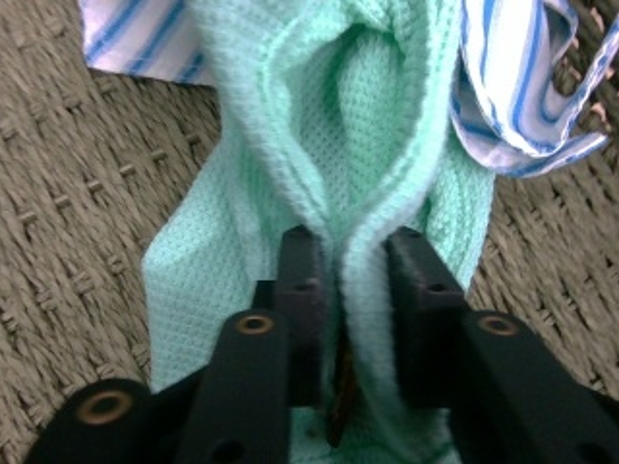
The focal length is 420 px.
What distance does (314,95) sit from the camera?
0.320ft

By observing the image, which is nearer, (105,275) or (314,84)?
(314,84)

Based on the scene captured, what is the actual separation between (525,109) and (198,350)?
99 millimetres

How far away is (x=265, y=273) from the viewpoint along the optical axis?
10.2 cm

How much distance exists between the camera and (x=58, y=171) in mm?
123

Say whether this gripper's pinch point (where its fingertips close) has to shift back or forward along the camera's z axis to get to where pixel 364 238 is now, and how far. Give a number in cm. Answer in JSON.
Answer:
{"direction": "back", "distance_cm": 2.2}

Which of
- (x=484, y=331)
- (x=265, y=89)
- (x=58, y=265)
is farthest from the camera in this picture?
(x=58, y=265)

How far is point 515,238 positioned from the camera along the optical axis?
0.439 feet

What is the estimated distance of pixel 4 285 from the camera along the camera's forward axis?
118 mm

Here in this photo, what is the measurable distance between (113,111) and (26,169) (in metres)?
0.030

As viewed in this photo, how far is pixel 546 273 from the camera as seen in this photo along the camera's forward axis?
13.3 centimetres

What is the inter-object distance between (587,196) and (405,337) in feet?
0.327

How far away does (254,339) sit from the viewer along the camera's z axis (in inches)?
2.59

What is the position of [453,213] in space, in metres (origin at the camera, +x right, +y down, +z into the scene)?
(0.034, -0.004, 0.097)

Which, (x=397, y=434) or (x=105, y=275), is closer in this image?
(x=397, y=434)

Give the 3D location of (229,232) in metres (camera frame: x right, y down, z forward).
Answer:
(-0.020, 0.000, 0.105)

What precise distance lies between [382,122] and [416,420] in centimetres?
6.2

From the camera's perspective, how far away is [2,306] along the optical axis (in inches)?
4.64

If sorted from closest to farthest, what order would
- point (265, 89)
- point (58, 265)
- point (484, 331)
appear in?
point (484, 331), point (265, 89), point (58, 265)

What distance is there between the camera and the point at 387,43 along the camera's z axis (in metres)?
0.090

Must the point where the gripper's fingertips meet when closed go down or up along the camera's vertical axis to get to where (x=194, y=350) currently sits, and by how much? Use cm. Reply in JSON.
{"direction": "down", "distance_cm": 2.2}

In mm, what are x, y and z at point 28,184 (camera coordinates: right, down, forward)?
(-82, -14, 121)

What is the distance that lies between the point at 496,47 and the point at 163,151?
0.312ft

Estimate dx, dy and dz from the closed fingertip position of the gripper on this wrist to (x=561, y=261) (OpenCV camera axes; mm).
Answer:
(70, 3, 22)

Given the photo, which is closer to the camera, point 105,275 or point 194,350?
point 194,350

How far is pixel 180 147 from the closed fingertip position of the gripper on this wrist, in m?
0.061

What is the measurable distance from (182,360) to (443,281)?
64mm
